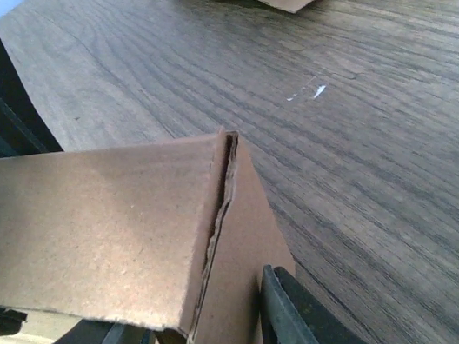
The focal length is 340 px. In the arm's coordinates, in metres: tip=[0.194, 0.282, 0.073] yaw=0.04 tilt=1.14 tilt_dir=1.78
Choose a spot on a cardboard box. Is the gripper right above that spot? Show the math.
Cardboard box: at (153, 236)
Spot straight below the gripper: (208, 287)
Gap right in the image ~ 0.000 m
Gap up in the image ~ 0.000 m
Image right, in the arm's axes = (cos(yaw), sin(yaw)) = (cos(0.04), sin(0.04)) = (0.999, 0.040)
Image up, in the arm's axes = (-sin(yaw), cos(yaw)) = (-0.040, 0.999)
Move = gap right * image right + gap up * image up = 0.000 * (0.999, 0.040) + 0.000 * (-0.040, 0.999) = (0.000, 0.000) m
Target = tip + move = (0.194, 0.282) + (0.000, 0.000) = (0.194, 0.282) m
Distance to move = sqrt(0.000**2 + 0.000**2) = 0.000 m
Lined up (within 0.02 m)? 0.000 < 0.02, so yes
